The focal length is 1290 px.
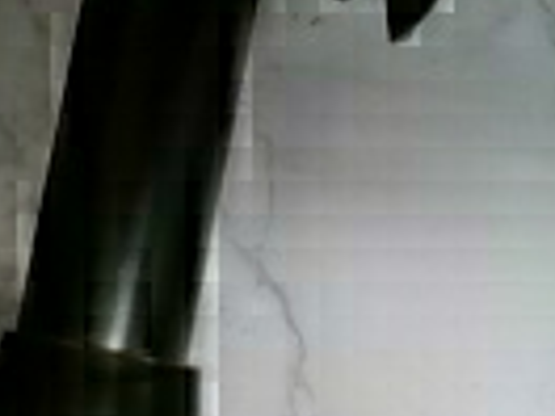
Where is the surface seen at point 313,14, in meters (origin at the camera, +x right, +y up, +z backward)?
(0.006, 0.036, -0.244)

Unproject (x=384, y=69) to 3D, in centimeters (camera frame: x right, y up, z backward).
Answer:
(1.9, 2.5, -24.3)

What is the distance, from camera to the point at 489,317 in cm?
23.9

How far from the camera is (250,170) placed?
24.1 cm

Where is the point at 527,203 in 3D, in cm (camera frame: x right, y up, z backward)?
(4.5, 0.1, -24.1)

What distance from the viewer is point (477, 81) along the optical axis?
24.3 centimetres

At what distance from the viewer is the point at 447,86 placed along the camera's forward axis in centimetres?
24.3

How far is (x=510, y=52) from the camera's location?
244mm

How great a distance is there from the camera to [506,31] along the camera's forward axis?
0.244 m

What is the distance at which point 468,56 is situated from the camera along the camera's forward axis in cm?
24.3

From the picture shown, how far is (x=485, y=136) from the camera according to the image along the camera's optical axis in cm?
24.2

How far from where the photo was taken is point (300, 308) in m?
0.238
